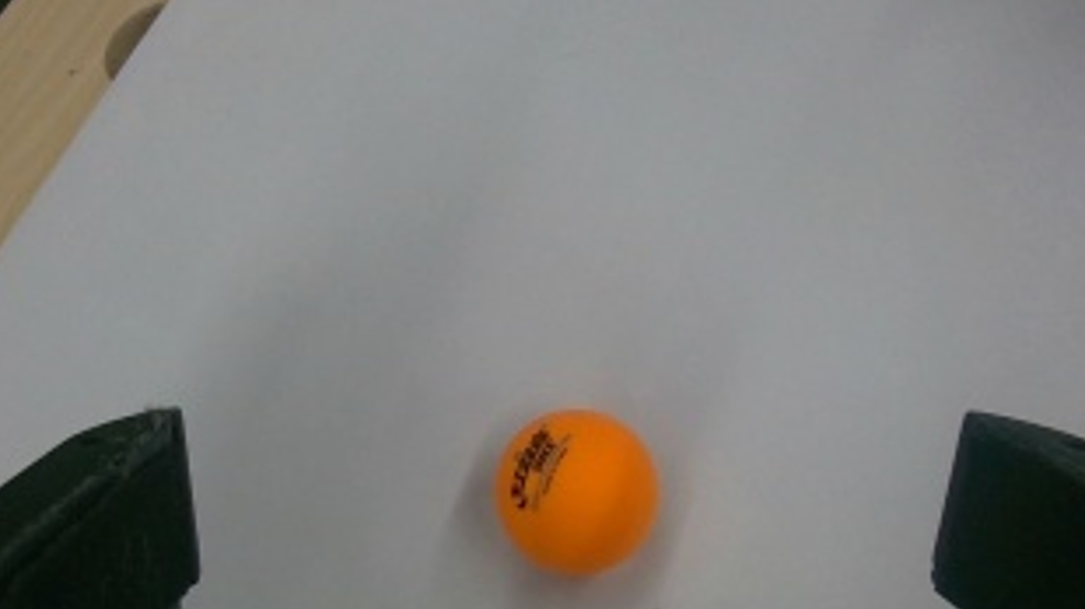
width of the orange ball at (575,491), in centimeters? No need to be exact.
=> About 4 centimeters
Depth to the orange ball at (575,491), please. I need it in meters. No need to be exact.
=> About 0.18 meters
